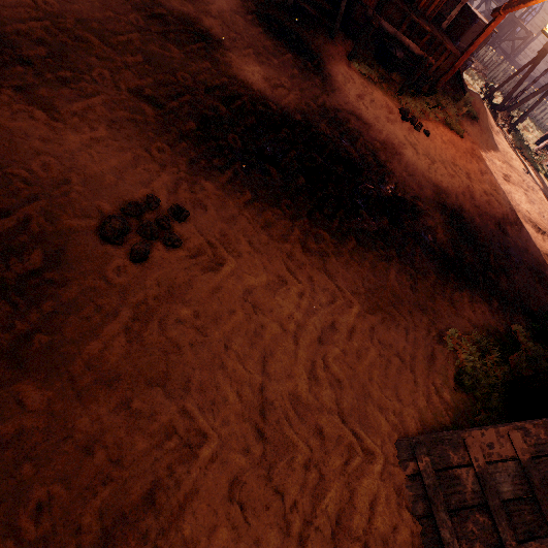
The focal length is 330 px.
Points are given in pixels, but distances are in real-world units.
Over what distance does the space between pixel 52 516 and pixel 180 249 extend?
1.80 meters

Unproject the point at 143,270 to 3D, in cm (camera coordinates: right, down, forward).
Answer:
(-96, -2, 242)

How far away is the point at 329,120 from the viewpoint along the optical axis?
5.47 m

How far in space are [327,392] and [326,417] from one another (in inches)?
7.6

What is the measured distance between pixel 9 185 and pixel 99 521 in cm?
215

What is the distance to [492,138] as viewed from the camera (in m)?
11.1

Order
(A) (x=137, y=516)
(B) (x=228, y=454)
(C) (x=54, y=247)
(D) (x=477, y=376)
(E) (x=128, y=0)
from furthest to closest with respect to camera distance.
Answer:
1. (E) (x=128, y=0)
2. (D) (x=477, y=376)
3. (C) (x=54, y=247)
4. (B) (x=228, y=454)
5. (A) (x=137, y=516)

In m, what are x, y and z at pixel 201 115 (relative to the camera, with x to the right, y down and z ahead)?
(-0.81, -1.77, 3.77)

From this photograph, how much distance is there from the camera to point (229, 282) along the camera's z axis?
2729 millimetres

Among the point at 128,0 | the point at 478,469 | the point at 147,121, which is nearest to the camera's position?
the point at 478,469

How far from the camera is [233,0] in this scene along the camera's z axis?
19.6ft

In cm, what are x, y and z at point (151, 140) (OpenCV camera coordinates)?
(-116, -124, 314)

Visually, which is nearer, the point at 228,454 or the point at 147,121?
the point at 228,454

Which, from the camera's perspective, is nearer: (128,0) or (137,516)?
(137,516)

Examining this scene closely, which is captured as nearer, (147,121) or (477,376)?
(147,121)

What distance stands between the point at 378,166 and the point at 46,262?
4927 mm

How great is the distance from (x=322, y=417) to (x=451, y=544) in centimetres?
131

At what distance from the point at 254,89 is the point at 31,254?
3781 mm

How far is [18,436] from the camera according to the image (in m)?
1.60

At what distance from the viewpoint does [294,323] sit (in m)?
2.86

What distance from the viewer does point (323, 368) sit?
9.08 ft

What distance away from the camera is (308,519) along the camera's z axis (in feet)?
6.83

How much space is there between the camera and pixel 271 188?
3.74 meters
